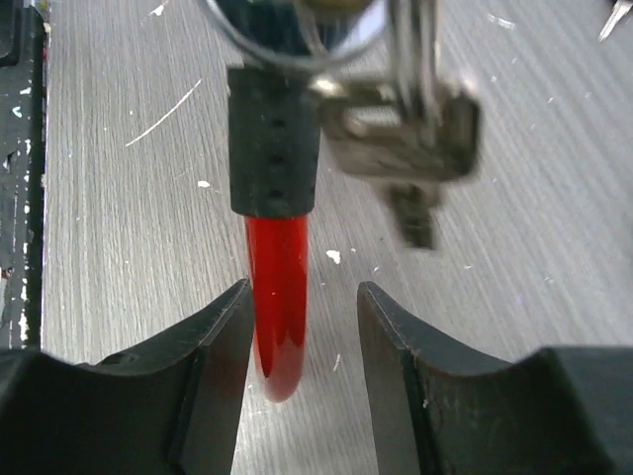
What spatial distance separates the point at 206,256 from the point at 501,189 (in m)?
0.200

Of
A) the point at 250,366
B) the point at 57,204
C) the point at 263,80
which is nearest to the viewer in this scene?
the point at 263,80

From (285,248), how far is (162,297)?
0.605 feet

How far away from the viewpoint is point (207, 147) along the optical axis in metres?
0.285

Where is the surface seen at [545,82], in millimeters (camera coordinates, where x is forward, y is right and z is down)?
(285, 174, -118)

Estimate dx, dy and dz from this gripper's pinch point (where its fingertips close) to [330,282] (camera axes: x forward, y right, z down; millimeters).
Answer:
(92, 14, 7)

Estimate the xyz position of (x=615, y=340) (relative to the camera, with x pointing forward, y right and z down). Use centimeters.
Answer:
(21.7, 17.2, 5.6)

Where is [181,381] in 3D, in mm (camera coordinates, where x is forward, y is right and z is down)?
(68, -23, 25)

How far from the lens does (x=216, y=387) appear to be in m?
0.092

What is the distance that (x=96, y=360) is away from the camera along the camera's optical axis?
0.763 ft

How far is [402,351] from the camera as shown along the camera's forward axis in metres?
0.082

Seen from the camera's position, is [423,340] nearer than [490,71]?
Yes

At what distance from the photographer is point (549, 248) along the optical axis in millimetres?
239

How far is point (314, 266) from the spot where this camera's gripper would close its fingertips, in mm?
96

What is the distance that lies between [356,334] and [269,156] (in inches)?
6.88

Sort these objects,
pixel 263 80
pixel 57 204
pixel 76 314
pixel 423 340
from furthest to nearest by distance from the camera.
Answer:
pixel 57 204 > pixel 76 314 > pixel 423 340 > pixel 263 80

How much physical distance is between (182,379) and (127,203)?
0.236 m

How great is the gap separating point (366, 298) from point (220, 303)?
1.91 inches

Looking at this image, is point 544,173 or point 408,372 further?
point 544,173

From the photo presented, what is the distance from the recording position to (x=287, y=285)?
0.095m

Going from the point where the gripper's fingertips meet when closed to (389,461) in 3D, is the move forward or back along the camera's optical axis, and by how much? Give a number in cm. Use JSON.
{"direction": "back", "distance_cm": 5.3}

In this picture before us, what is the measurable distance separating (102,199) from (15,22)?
21.2 cm

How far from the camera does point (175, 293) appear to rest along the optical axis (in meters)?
0.245

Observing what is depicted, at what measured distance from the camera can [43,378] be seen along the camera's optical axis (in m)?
0.038

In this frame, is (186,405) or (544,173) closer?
(186,405)

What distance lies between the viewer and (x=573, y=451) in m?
0.035

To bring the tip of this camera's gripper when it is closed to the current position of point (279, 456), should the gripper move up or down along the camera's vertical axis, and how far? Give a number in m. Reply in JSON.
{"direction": "down", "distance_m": 0.098}
